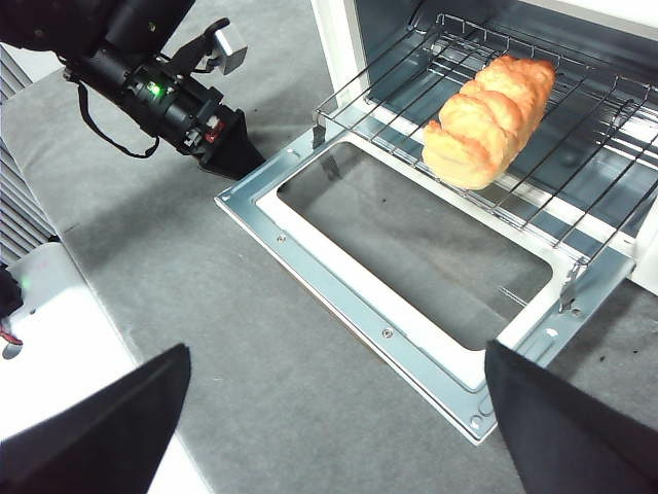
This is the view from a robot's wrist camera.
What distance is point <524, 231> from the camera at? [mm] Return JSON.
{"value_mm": 349}
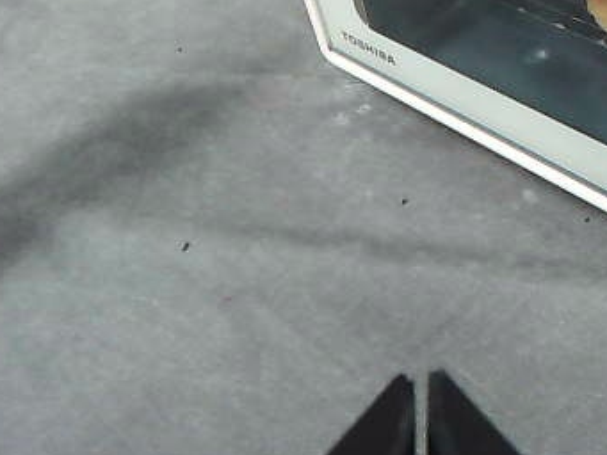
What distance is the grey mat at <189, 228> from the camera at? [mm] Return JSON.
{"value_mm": 471}
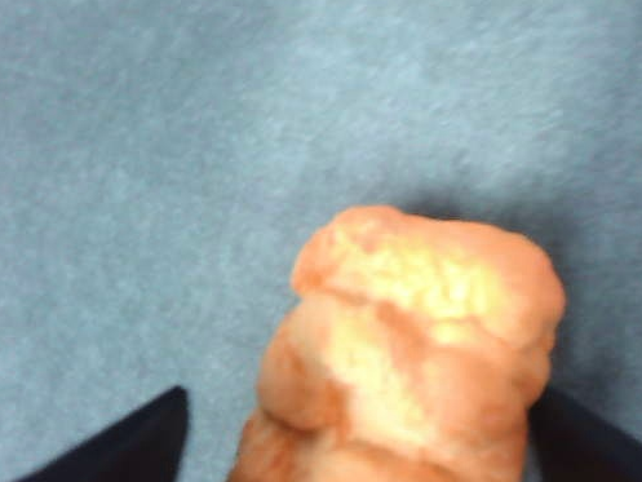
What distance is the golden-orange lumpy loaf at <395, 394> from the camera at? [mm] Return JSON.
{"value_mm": 98}
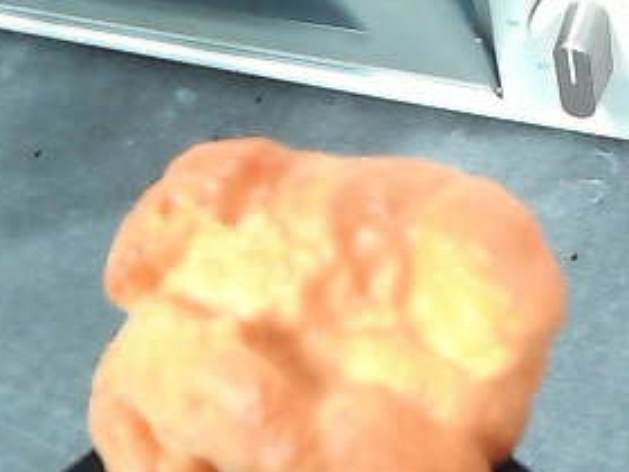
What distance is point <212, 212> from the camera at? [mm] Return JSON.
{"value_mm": 99}
